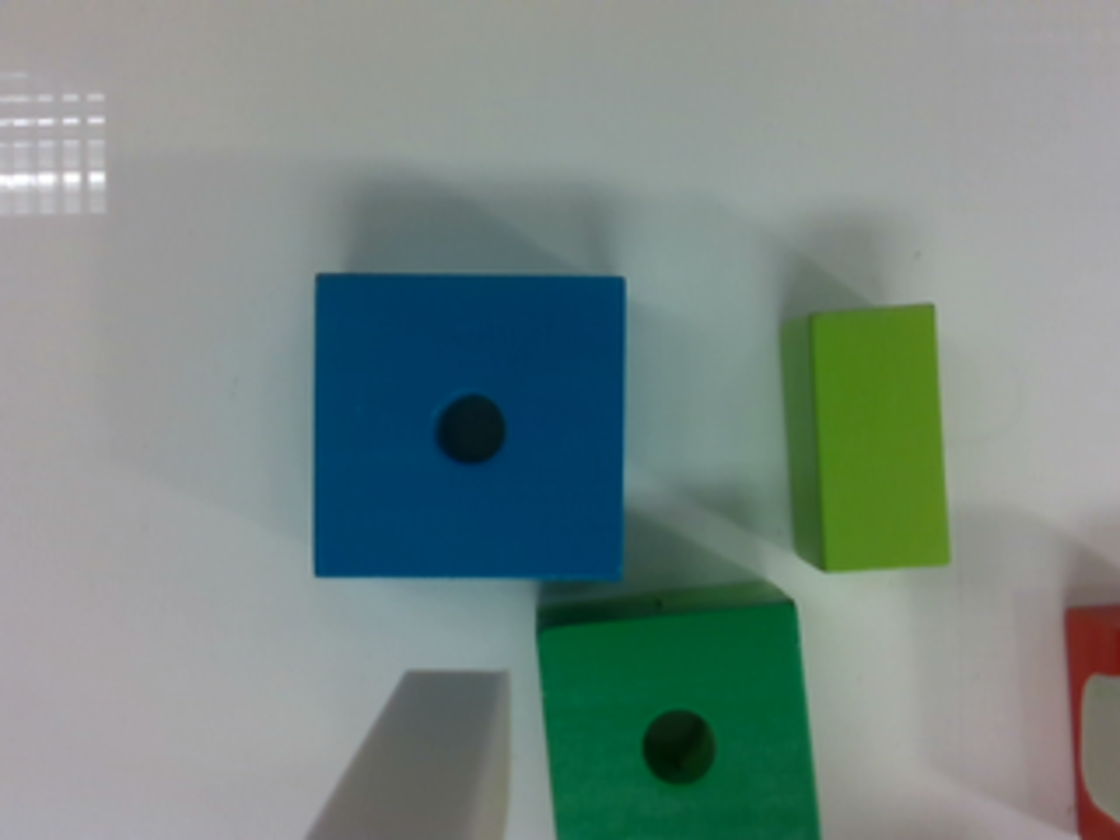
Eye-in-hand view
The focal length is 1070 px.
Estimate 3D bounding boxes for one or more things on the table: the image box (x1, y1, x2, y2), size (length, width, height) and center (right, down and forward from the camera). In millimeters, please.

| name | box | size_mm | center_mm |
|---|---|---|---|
| lime green rectangular block | [780, 304, 952, 570] | [59, 31, 28] | [71, 4, 258] |
| blue block | [315, 276, 626, 581] | [69, 68, 29] | [-21, 1, 256] |

